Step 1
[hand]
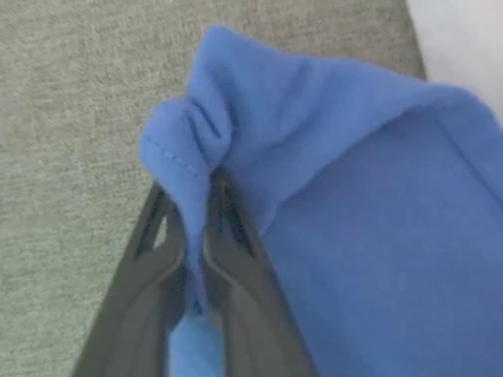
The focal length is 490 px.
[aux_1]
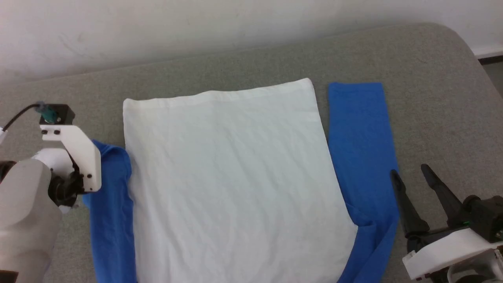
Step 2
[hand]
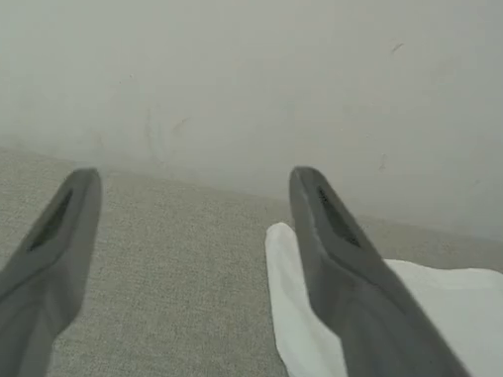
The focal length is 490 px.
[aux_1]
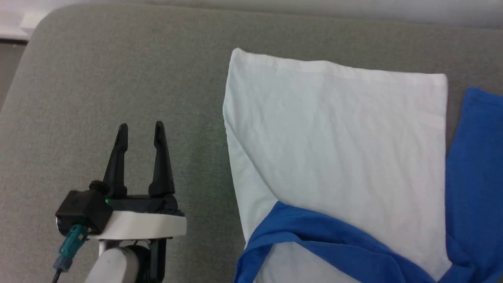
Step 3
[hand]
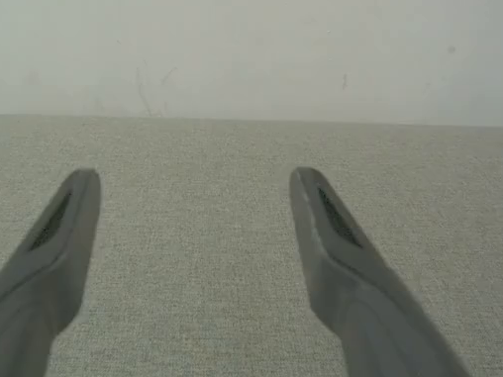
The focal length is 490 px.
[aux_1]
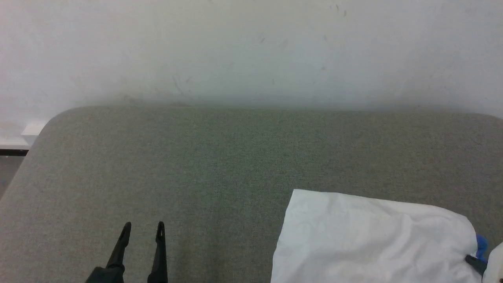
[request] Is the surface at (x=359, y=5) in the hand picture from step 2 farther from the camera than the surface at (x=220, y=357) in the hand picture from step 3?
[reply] yes
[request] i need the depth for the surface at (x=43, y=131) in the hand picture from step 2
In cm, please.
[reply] 56.4
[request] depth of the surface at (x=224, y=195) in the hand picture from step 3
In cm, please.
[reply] 36.1
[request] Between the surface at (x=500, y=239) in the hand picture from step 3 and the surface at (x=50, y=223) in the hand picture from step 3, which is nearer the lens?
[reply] surface at (x=50, y=223) in the hand picture from step 3
